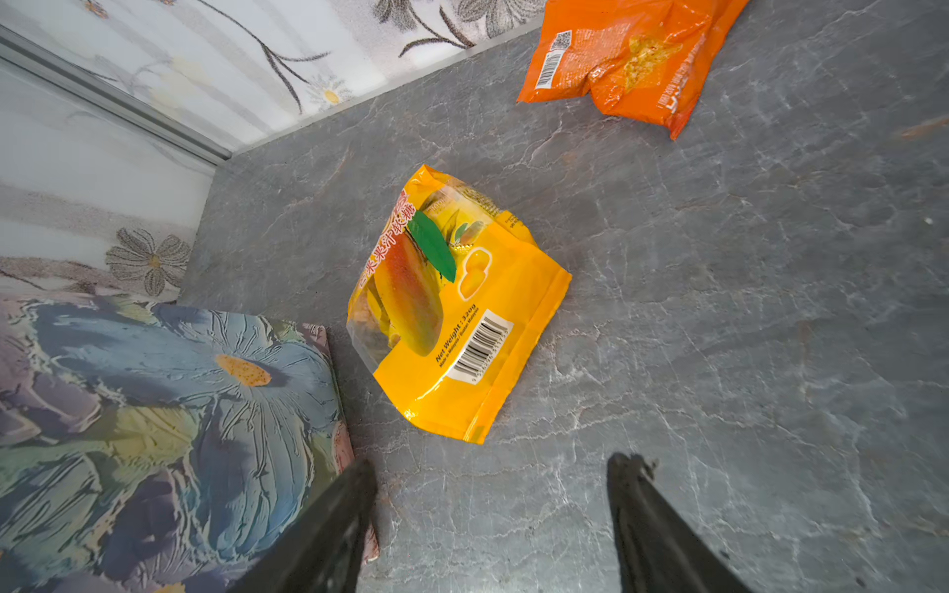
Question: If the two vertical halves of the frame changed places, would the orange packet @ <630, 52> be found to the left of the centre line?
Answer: yes

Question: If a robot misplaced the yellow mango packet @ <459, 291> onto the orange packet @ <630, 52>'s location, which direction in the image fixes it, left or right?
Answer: left

